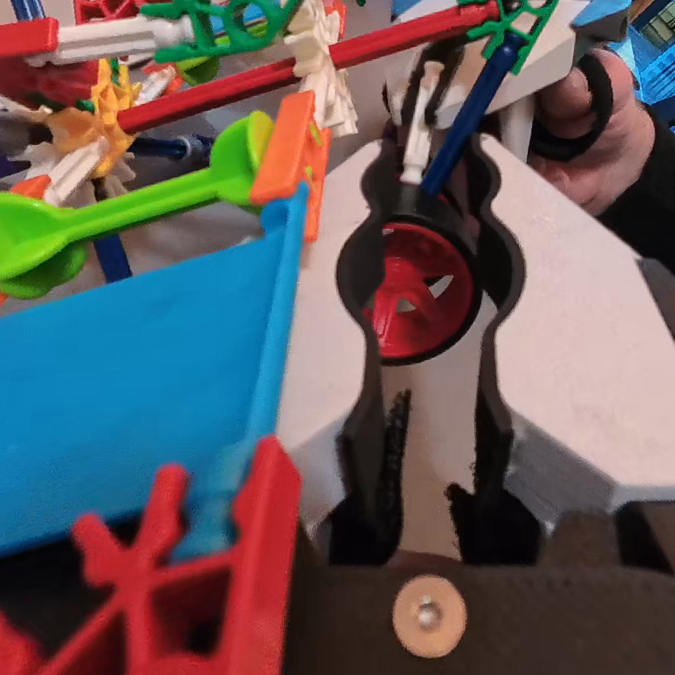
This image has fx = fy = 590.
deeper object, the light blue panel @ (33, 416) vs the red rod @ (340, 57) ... red rod
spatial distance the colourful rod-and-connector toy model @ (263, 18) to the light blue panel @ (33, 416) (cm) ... 8
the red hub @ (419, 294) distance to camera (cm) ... 15
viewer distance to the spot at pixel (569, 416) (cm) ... 7
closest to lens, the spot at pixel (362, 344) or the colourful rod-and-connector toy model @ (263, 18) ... spot at pixel (362, 344)
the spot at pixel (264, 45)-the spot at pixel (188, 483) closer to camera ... spot at pixel (188, 483)
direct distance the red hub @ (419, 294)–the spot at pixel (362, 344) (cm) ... 7
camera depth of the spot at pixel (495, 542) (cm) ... 19
